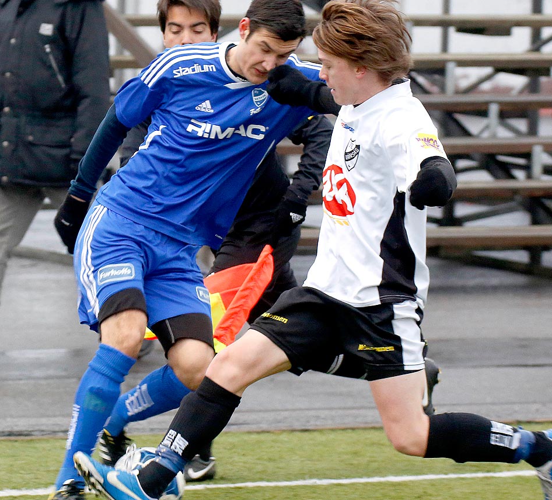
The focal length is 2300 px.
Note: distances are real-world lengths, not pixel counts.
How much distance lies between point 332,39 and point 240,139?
113 centimetres

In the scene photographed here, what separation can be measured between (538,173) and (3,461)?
1135cm

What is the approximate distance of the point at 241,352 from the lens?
23.9 ft

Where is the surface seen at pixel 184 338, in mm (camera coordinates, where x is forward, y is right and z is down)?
(8065, -320, 310)

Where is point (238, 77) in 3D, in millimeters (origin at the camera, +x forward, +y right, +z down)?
(8268, -135, -620)

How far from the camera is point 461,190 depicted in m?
18.8

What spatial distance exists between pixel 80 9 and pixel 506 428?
5.60 m

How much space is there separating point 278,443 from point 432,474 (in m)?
1.01

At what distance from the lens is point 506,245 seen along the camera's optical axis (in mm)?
18564

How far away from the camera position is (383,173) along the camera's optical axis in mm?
7111

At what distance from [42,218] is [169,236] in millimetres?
17121

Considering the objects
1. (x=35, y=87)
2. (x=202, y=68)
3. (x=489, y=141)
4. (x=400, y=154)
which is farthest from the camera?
(x=489, y=141)

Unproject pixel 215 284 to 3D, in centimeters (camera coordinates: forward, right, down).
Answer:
(968, -25, 15)

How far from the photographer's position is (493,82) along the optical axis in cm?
3417

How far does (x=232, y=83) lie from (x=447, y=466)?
6.73 ft

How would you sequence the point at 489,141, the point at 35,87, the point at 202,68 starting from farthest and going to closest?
the point at 489,141 > the point at 35,87 > the point at 202,68

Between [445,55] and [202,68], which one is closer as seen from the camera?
[202,68]

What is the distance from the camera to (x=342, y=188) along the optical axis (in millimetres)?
7284

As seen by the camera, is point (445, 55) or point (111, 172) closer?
point (111, 172)

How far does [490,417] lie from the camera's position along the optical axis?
10.9 metres

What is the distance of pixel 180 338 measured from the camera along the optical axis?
8.06m

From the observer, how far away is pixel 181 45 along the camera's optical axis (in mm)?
9357

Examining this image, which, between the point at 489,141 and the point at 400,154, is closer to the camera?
the point at 400,154
